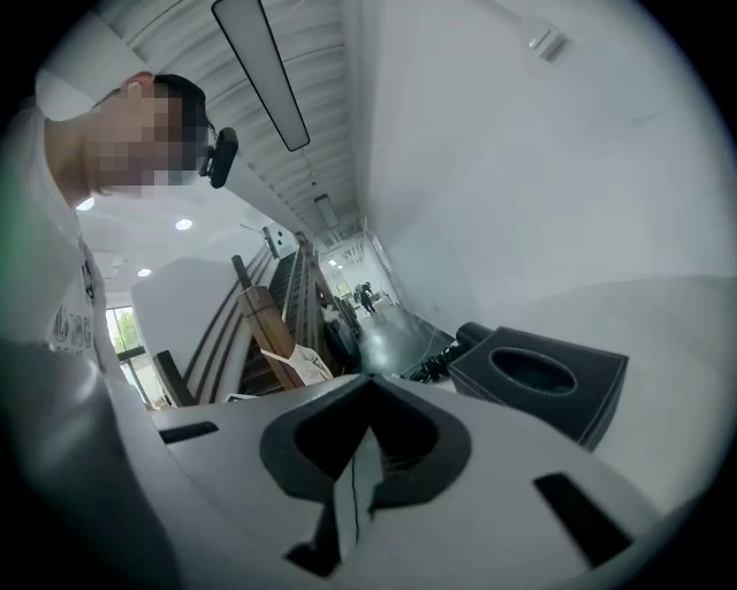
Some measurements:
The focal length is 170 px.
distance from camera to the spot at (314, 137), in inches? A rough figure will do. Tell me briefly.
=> The range from the camera to the spot at (314, 137) is 55 in.
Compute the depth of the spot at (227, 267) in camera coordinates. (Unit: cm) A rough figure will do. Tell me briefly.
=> Seen from the camera, the spot at (227, 267) lies at a depth of 277 cm.
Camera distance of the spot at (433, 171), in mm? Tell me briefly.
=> Relative to the camera, the spot at (433, 171) sits at a depth of 786 mm.
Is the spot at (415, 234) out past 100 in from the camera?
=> No.
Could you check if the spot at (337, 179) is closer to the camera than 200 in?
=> Yes.
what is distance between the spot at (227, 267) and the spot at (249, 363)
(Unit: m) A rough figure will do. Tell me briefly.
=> The spot at (227, 267) and the spot at (249, 363) are 1.96 m apart.
